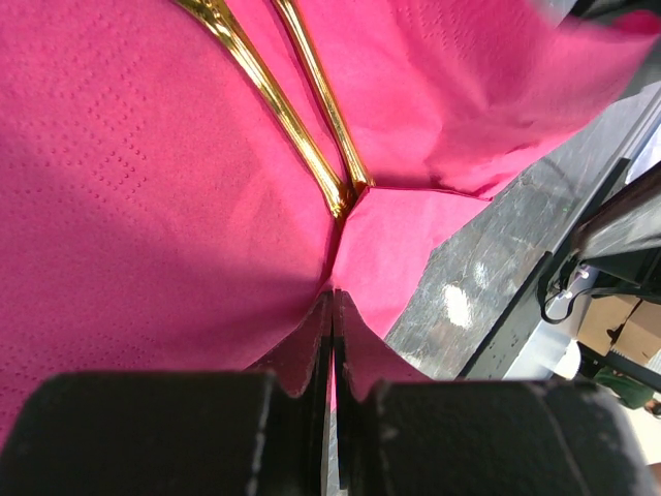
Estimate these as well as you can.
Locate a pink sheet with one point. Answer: (124, 186)
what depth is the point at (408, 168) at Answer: around 15.1 cm
